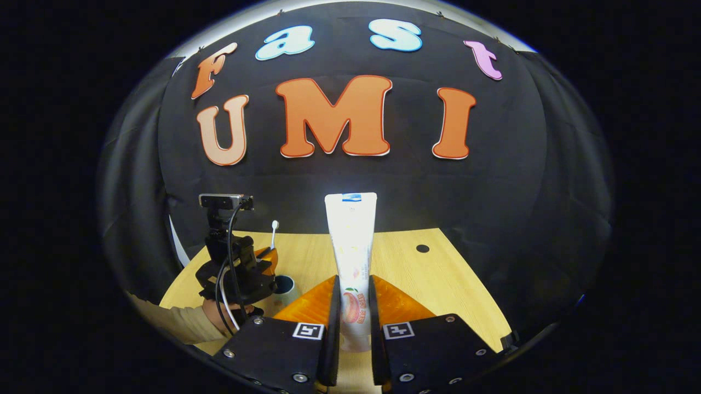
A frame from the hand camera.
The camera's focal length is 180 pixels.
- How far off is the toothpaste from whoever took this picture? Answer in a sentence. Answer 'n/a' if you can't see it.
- The depth of the toothpaste is 11.3 centimeters.
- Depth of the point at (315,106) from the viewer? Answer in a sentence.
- Relative to the camera, the point at (315,106) sits at a depth of 47.5 centimeters.
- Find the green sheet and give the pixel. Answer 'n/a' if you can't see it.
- n/a
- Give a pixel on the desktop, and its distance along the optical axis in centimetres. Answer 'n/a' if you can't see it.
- (427,284), 43.7 centimeters
